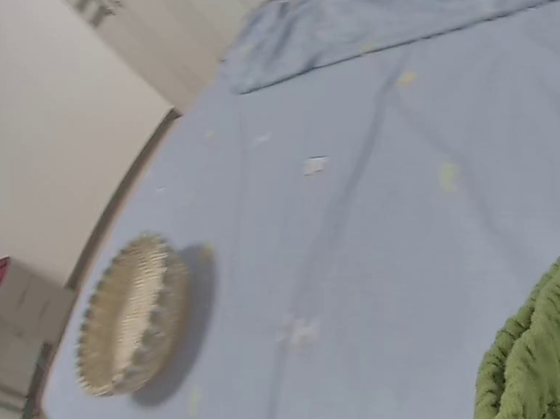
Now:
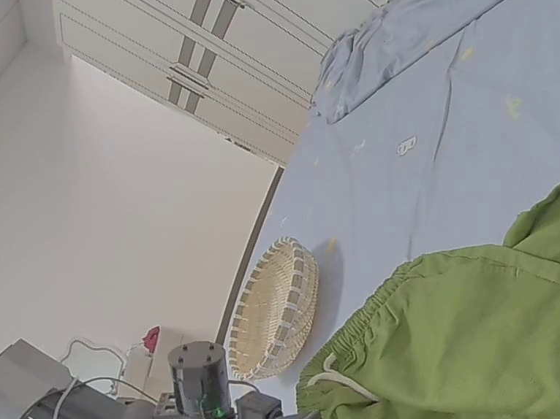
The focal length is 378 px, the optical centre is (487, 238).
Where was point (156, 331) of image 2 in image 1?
[6, 261]
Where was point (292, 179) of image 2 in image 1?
[181, 138]
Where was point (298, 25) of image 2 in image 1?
out of view
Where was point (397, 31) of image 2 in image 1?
[337, 18]
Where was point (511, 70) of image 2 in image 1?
[454, 123]
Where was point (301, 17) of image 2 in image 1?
out of view
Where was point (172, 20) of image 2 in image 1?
out of view
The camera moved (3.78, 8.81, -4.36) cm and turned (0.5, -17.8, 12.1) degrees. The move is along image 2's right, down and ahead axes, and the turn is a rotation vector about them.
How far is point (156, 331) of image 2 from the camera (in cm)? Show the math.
Match in image 1: (6, 261)
Lens distortion: too large to triangulate
Depth by eye ≈ 252.1 cm
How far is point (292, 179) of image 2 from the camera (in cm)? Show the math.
Match in image 1: (181, 138)
Lens distortion: too large to triangulate
Depth by eye ≈ 114.5 cm
